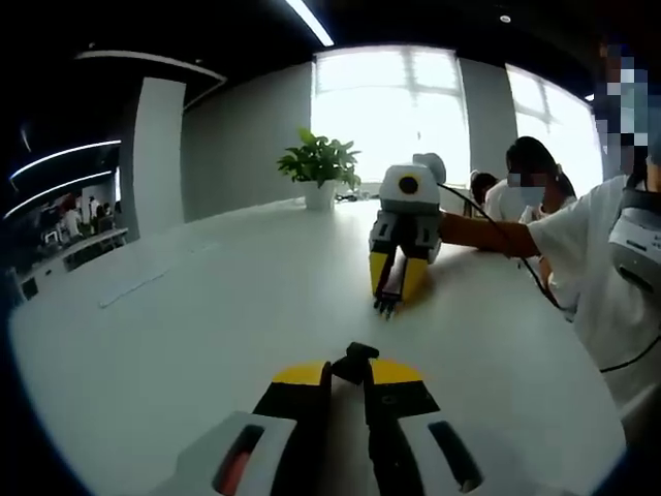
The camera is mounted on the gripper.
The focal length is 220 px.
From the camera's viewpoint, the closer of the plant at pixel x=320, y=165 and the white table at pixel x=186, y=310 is the white table.
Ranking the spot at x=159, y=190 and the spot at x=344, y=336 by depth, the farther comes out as the spot at x=159, y=190.
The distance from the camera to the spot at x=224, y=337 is 0.15 m.
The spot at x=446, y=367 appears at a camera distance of 0.12 m.
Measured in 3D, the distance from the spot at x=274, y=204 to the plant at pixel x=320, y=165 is 0.52 m.
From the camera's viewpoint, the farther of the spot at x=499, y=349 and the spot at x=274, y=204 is the spot at x=274, y=204.
